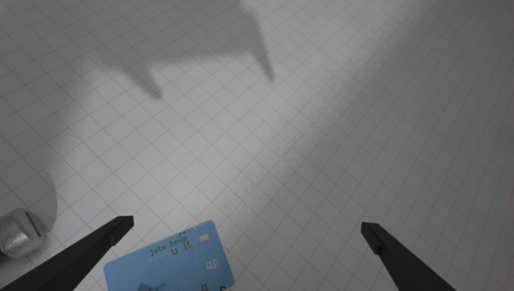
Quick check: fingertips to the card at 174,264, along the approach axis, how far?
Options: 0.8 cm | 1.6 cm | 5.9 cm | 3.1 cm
5.9 cm
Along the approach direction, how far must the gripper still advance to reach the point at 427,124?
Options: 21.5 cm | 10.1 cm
21.5 cm
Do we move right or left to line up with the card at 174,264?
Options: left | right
left
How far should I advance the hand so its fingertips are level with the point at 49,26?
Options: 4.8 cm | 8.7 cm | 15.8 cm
15.8 cm
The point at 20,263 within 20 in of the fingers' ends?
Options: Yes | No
Yes
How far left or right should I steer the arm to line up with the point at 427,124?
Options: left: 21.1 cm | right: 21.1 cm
right: 21.1 cm
